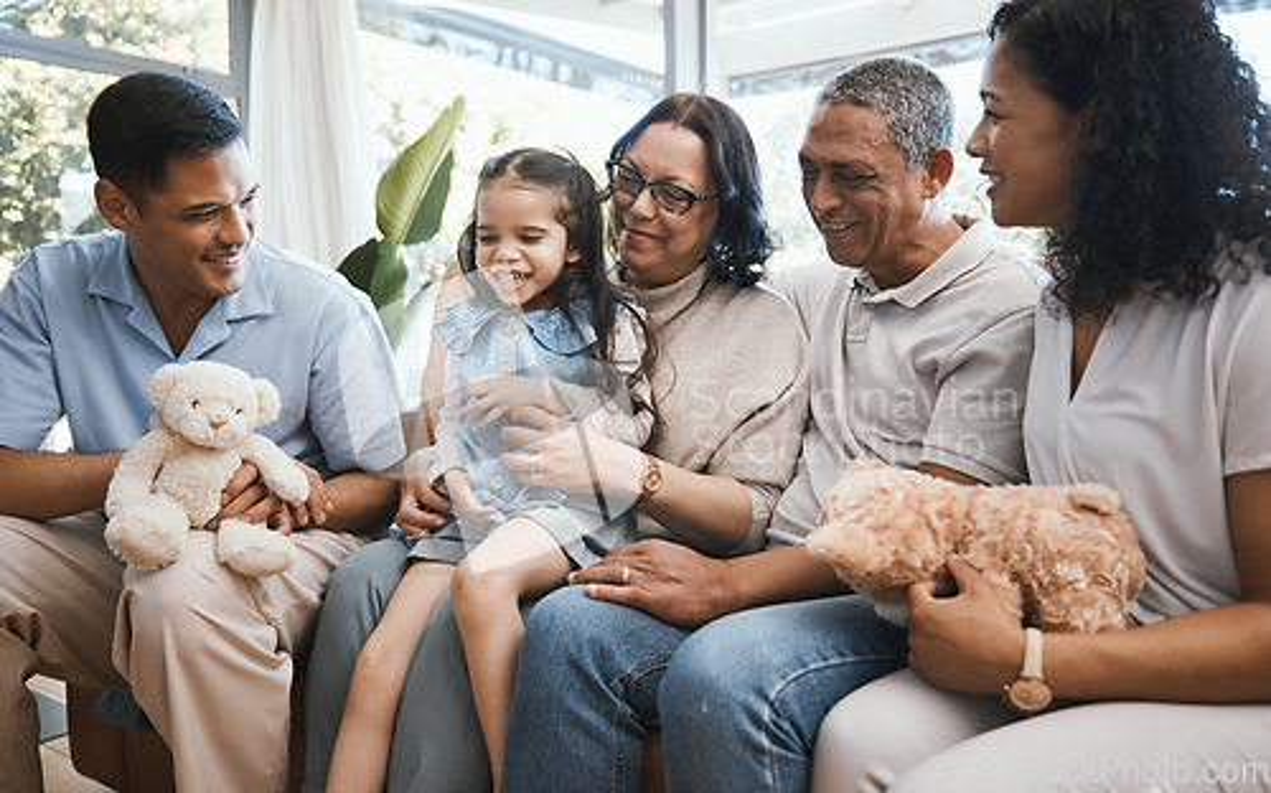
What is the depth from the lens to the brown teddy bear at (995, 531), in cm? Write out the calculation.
Edge pixels: (807, 536), (1145, 571)
True size across the line of sight ≈ 39.7 cm
Apparent size = √((1145 - 807)² + (571 - 536)²) = 340 px
Focal length ≈ 1020 px
Depth = focal length × true size / apparent size = 1020 × 39.7 / 340 = 119.1 cm
